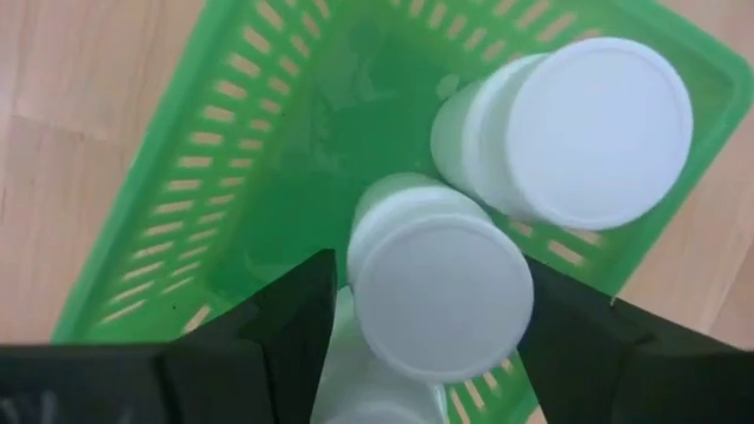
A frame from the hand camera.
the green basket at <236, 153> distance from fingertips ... 2.8 in
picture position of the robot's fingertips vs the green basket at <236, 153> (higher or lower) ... lower
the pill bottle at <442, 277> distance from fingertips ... 1.4 in
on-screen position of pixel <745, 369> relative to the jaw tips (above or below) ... below
